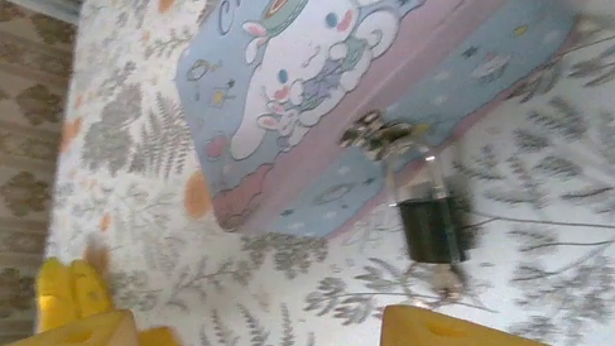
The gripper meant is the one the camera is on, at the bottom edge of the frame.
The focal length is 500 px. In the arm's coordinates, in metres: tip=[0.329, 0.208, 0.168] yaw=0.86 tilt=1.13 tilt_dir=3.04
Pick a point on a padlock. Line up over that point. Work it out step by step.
Padlock: at (431, 222)
Where the gripper would land: (576, 335)
Offset right in the picture: about -0.039 m
Offset up in the picture: about 0.048 m
Picture right, in the arm's axes = (cos(yaw), sin(yaw)) = (cos(0.86), sin(0.86)) = (0.652, 0.758)
Picture up, in the arm's axes = (-sin(yaw), cos(yaw)) = (-0.758, 0.652)
Move = offset right * picture right + offset up * picture up = -0.039 * (0.652, 0.758) + 0.048 * (-0.758, 0.652) = (-0.062, 0.002) m
Goal = tip + move = (0.329, 0.208) + (-0.062, 0.002) = (0.267, 0.210) m
Length of the move = sqrt((-0.062)^2 + 0.002^2) = 0.062 m
Lined up before the move (within 0.02 m)? 0.062 >= 0.02, so no
